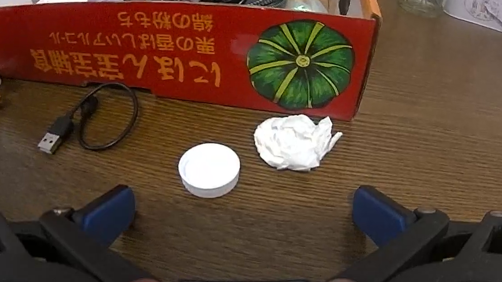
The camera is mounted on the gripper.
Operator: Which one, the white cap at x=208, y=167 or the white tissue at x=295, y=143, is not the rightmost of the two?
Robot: the white cap
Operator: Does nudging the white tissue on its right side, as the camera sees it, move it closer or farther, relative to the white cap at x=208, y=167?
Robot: closer
